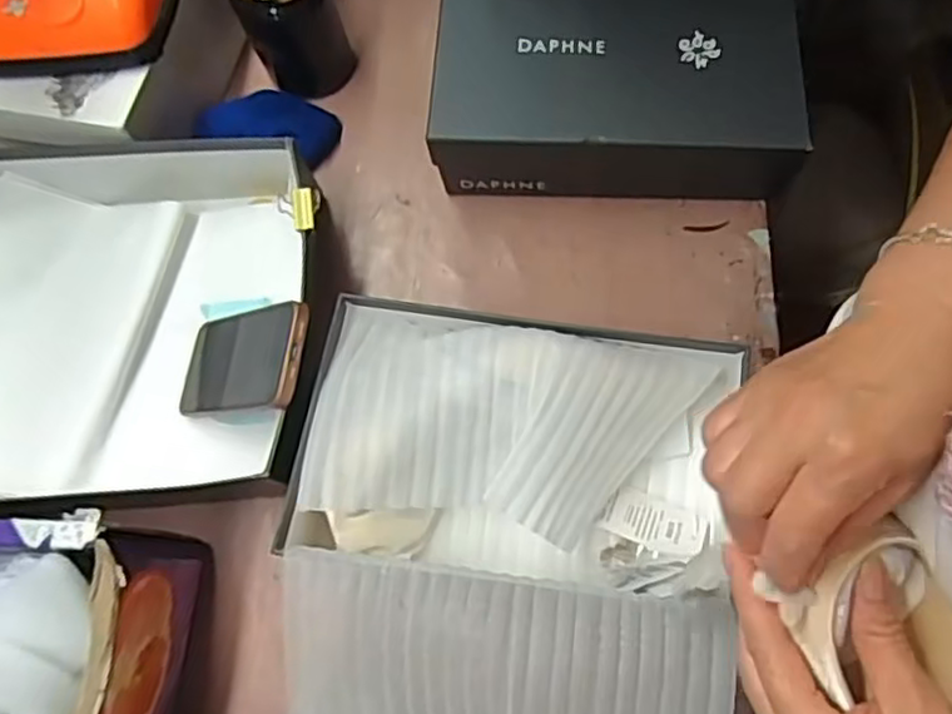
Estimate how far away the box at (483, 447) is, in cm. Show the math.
Endpoints: (298, 464), (719, 515)
Real size: about 30.6 cm
Apparent size = sqrt((719 - 298)^2 + (515 - 464)^2) = 424 px
Focal length: about 780 px
Distance = focal length * real size / apparent size = 780 * 30.6 / 424 = 56.3 cm
